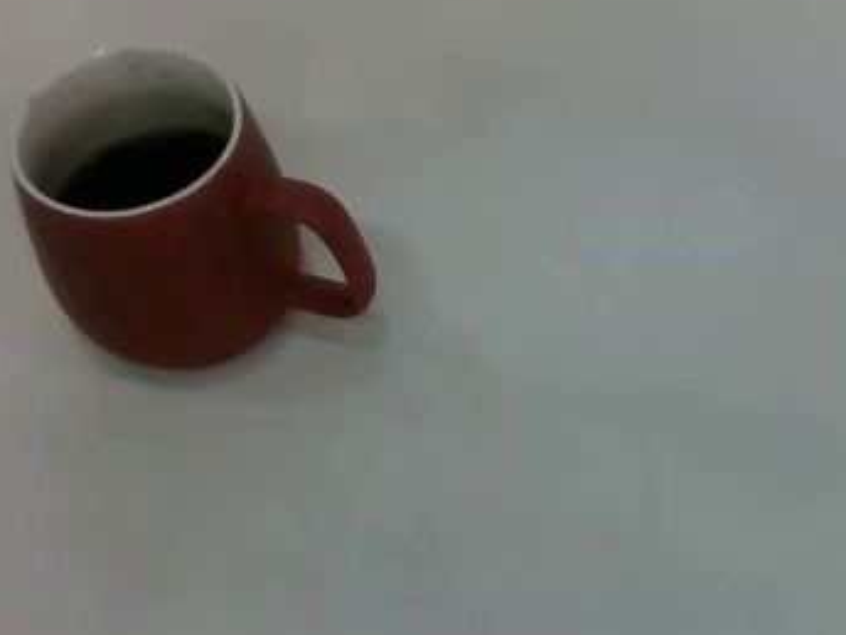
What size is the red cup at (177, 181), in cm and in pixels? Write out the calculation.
True size ≈ 11.3 cm
Edges: (131, 49), (238, 353)
Size in the image = √((238 - 131)² + (353 - 49)²) = 322 px
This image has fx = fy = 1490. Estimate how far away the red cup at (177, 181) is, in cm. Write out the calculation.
Depth = focal length × true size / size in the image = 1490 × 11.3 / 322 = 52.3 cm
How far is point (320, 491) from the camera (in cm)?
54.5
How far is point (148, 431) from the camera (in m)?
0.558
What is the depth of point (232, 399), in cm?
56.6
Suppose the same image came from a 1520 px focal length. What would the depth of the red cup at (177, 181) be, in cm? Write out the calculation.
Depth = focal length × true size / size in the image = 1520 × 11.3 / 322 = 53.3 cm
